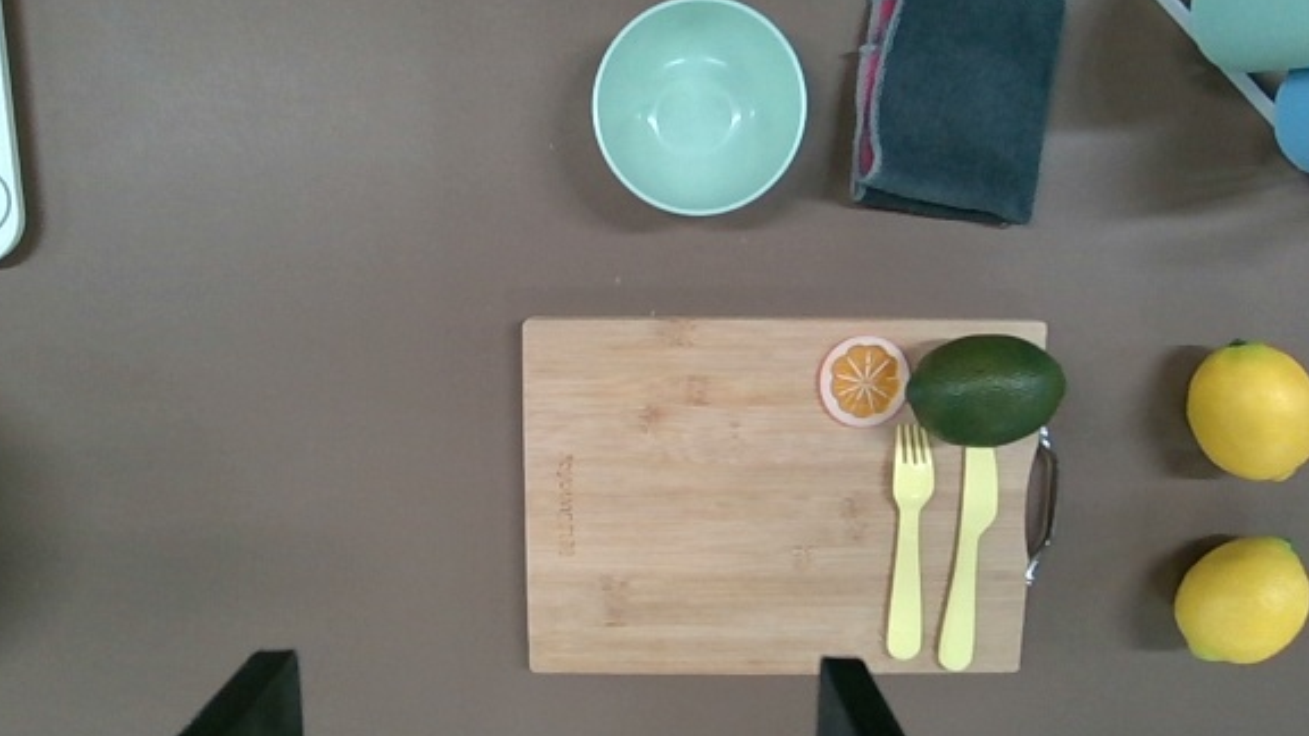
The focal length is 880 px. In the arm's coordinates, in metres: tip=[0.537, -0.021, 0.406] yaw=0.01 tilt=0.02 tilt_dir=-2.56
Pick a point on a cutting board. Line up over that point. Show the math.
Cutting board: at (735, 491)
Spot straight below the gripper: (615, 371)
Error right in the image ≈ 0.076 m
Error up in the image ≈ -0.080 m
Image right, in the arm's axes = (cos(yaw), sin(yaw)) = (cos(0.01), sin(0.01)) = (1.000, 0.010)
Image up, in the arm's axes = (-sin(yaw), cos(yaw)) = (-0.010, 1.000)
Move = error right × image right + error up × image up = 0.076 × (1.000, 0.010) + (-0.080) × (-0.010, 1.000) = (0.077, -0.079) m
Goal = tip + move = (0.537, -0.021) + (0.077, -0.079) = (0.614, -0.100) m
Distance to move = √(0.077² + (-0.079)²) = 0.110 m
Lined up already (within 0.02 m)? 0.110 ≥ 0.02, so no
